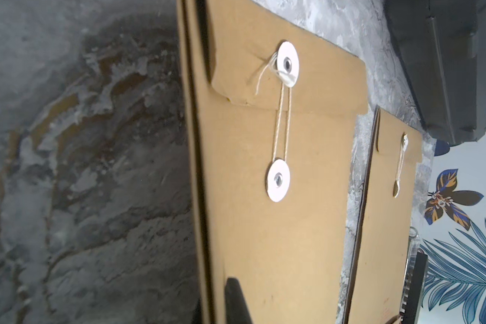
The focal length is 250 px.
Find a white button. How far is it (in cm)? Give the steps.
Position in the image: (279, 172)
Endpoints: (278, 159), (278, 201)
Apparent size = 201 - 159 = 42 px
Actual size ≈ 2.6 cm
Depth = focal length · actual size / apparent size = 250 · 2.6 / 42 = 15.5 cm
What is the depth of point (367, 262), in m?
0.30
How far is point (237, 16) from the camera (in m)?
0.12
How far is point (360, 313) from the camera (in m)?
0.31
